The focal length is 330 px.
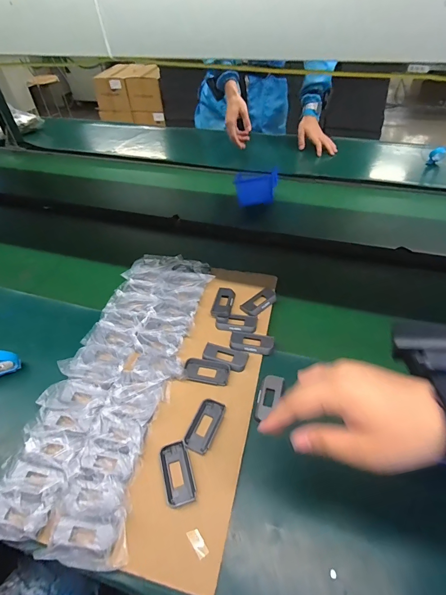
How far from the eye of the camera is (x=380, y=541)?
0.38m

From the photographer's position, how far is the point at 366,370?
0.849ft

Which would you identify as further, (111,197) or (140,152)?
(140,152)

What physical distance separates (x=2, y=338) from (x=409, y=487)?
69.0 centimetres

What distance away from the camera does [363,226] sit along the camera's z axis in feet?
2.91

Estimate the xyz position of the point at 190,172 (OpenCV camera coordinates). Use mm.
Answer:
(-107, -410, 1069)

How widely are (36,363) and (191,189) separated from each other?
2.207 feet

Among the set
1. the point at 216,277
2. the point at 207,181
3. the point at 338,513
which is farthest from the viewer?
the point at 207,181

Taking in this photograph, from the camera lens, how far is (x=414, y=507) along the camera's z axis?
0.40 m

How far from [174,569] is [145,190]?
980 millimetres

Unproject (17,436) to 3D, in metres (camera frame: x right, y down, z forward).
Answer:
(-0.312, 0.211, 0.496)

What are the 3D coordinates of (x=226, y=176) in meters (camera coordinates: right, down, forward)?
(0.011, -0.387, 1.042)

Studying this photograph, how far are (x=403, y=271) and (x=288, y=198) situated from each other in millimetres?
418

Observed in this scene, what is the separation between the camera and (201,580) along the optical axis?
1.181 ft

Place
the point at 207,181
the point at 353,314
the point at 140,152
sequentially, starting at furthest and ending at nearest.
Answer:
the point at 140,152, the point at 207,181, the point at 353,314

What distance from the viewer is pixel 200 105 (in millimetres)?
1317

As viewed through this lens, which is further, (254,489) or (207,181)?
(207,181)

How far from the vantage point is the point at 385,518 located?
39.6 centimetres

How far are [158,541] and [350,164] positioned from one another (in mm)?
1371

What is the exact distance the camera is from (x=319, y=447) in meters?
0.26

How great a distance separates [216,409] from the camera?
49.1 cm

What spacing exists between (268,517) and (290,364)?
21.3 centimetres

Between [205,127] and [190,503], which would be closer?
[190,503]
